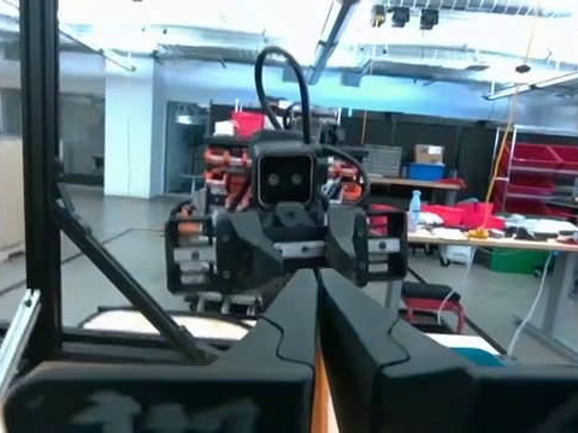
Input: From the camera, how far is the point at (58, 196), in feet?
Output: Roughly 1.7 feet.
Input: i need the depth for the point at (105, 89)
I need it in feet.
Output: Roughly 16.5 feet.
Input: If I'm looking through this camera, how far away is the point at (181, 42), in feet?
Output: Estimated at 15.8 feet.
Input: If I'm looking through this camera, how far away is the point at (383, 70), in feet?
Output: Close to 15.9 feet.
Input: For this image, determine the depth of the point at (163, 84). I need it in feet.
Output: Around 16.7 feet.
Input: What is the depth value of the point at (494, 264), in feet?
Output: Its depth is about 13.2 feet.
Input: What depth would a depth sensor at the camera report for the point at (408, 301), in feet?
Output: The camera is 8.3 feet from the point at (408, 301).
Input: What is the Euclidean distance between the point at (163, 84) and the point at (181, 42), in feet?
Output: Best guess: 2.0 feet.
